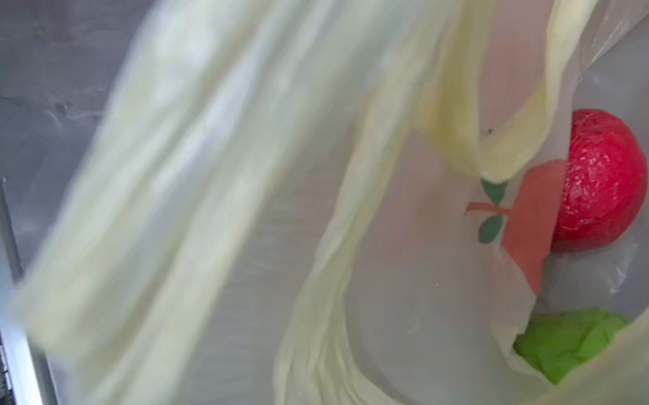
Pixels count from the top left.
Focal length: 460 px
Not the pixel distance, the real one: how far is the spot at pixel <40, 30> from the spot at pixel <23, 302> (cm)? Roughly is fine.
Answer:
13 centimetres
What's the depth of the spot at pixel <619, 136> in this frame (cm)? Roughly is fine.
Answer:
17 centimetres
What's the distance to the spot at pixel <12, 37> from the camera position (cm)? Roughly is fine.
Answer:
25 centimetres
